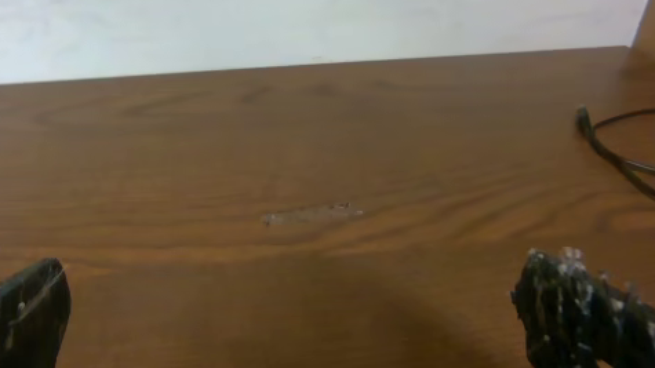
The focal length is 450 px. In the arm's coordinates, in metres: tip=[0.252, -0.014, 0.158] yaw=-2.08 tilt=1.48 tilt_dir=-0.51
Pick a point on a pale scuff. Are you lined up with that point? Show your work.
Pale scuff: pixel (313, 215)
Spot straight below the gripper: below the image
Error right in the image: about 0.015 m
Error up in the image: about 0.219 m
Image right, in the arm's axes = (cos(yaw), sin(yaw)) = (cos(-2.08), sin(-2.08)) = (-0.487, -0.873)
Image up, in the arm's axes = (-sin(yaw), cos(yaw)) = (0.873, -0.487)
Move = error right * image right + error up * image up = 0.015 * (-0.487, -0.873) + 0.219 * (0.873, -0.487) = (0.184, -0.120) m
New position = tip + move = (0.252, -0.014) + (0.184, -0.120) = (0.436, -0.134) m
Length of the move = sqrt(0.184^2 + (-0.120)^2) = 0.220 m
Lined up (within 0.02 m)? 0.220 >= 0.02, so no
